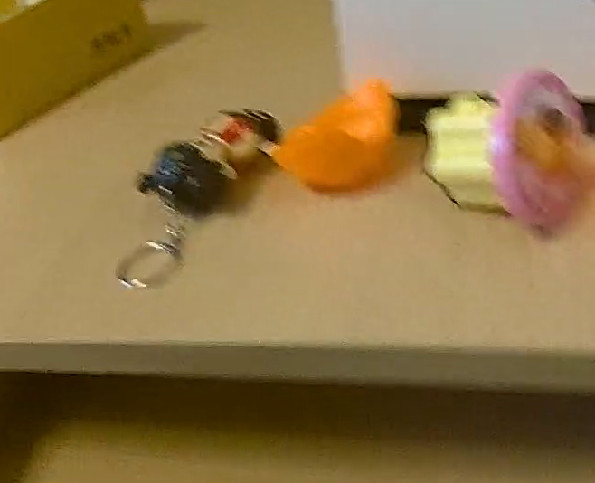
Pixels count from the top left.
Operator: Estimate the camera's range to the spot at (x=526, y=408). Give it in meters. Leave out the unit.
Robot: 0.309
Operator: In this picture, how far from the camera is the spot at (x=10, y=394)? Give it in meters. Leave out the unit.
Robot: 0.375
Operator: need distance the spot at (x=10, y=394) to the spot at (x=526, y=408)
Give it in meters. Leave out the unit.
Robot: 0.295
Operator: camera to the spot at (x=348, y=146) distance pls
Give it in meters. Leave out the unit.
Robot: 0.261
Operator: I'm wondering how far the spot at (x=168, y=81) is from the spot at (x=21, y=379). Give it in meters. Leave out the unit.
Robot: 0.207
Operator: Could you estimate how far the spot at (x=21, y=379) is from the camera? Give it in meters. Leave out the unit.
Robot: 0.387
